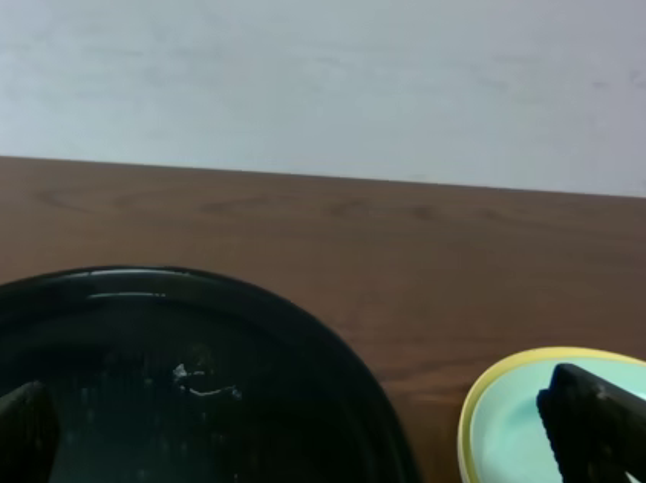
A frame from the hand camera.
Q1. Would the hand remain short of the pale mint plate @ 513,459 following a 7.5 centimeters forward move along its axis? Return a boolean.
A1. True

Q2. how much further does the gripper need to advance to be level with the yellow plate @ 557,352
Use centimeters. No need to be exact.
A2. 18 centimeters.

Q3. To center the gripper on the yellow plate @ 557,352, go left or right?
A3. Right.

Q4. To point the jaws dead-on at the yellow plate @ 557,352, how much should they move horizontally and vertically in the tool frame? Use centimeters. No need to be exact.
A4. Right by 17 centimeters and down by 13 centimeters.

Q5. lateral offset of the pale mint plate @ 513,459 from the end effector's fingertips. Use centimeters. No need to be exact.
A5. Right by 13 centimeters.

